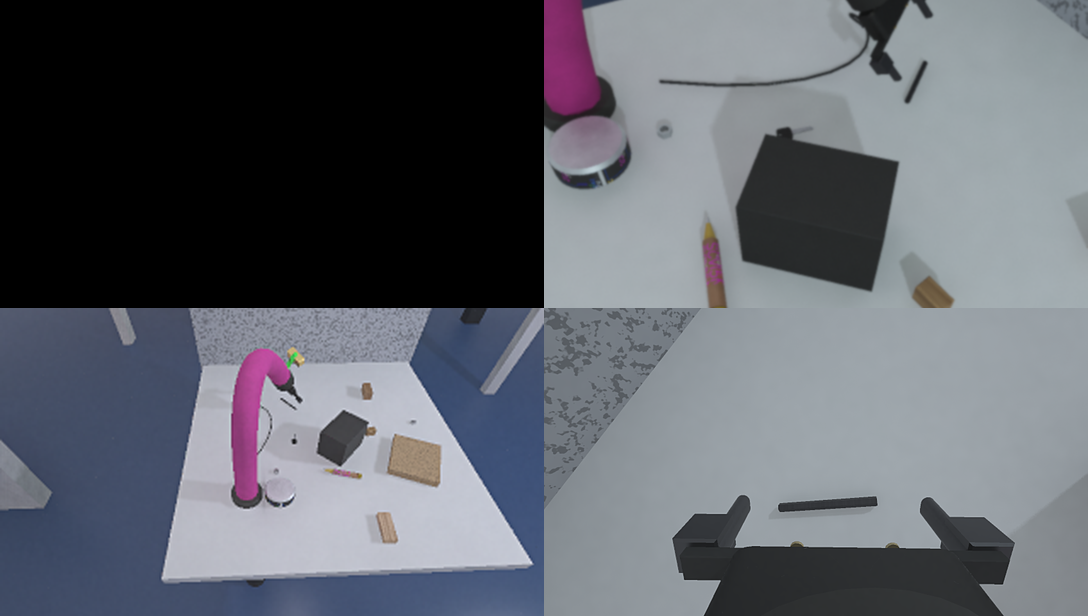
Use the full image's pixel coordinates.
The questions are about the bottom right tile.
- i need the depth for pixel (x=883, y=463)
(Unit: cm) A rough figure will do. Just the number.
= 21
- How far into the scene is pixel (x=986, y=317), counting from the camera (cm)? A rough figure will do. Just the number.
= 22
- Kindly provide the distance between pixel (x=776, y=501) and pixel (x=883, y=463). (Unit: cm) A rough figure will do. Just the number.
= 10
- in the picture how much farther away pixel (x=602, y=335) is than pixel (x=828, y=532)
(Unit: cm) A rough figure will do. Just the number.
= 5
- how far away is pixel (x=602, y=335) from pixel (x=798, y=519)
(Unit: cm) A rough figure will do. Just the number.
= 27
